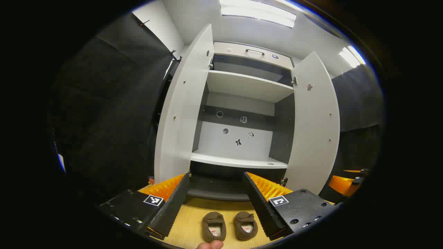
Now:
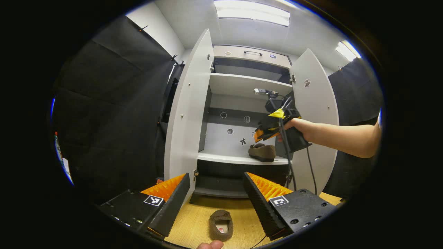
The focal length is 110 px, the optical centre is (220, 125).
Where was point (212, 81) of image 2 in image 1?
[210, 78]
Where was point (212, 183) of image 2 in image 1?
[205, 184]
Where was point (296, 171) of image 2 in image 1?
[290, 175]
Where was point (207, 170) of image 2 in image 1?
[200, 172]
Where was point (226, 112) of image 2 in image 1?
[223, 111]
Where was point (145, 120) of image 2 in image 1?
[139, 117]
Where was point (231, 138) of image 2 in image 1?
[226, 139]
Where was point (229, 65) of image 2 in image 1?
[229, 62]
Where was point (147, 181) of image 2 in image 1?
[139, 181]
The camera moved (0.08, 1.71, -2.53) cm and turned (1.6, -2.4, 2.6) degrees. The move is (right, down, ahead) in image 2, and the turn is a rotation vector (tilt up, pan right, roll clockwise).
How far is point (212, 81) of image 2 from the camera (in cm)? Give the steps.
In image 1: (210, 78)
Lens distortion: too large to triangulate
Estimated depth ≈ 62.9 cm
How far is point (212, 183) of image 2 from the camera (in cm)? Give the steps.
In image 1: (205, 184)
Lens distortion: too large to triangulate
Estimated depth ≈ 52.3 cm
